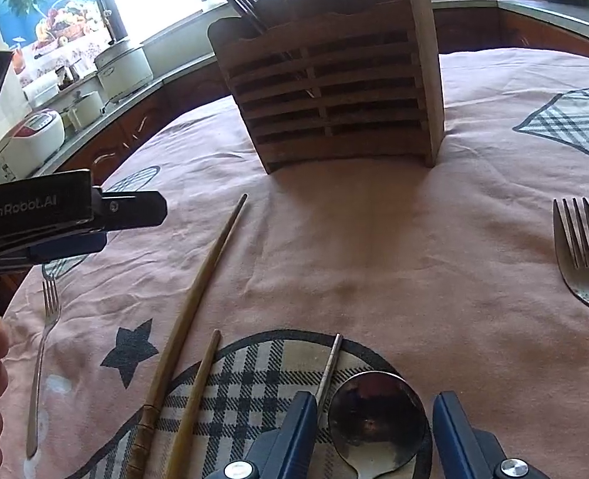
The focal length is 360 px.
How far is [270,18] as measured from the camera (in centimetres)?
23.1

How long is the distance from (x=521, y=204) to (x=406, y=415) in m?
0.127

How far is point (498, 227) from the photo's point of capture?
0.153m

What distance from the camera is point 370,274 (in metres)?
0.158

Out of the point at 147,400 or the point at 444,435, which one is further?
the point at 147,400

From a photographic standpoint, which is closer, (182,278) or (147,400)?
(147,400)

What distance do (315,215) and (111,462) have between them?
17.1cm

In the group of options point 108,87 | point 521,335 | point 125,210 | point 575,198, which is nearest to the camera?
point 521,335

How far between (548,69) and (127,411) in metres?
0.505

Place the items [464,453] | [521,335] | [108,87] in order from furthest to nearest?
[108,87], [521,335], [464,453]

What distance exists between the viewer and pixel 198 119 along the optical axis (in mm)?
529

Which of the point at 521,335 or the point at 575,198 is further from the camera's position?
the point at 575,198

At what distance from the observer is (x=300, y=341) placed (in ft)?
0.468

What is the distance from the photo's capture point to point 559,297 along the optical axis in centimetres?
11.2

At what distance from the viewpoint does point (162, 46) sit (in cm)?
179.6

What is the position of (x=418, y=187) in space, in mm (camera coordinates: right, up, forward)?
(70, 32, 199)

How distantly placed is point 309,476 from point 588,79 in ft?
1.469

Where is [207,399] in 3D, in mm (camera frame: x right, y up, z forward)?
(-39, -64, 138)

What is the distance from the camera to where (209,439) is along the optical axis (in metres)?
0.124

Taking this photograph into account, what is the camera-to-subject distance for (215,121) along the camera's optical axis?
0.478 metres

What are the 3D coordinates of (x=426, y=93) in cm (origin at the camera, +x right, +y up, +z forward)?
(7.2, 8.9, 19.2)

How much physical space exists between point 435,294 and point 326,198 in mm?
103

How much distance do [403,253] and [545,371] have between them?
0.084 meters
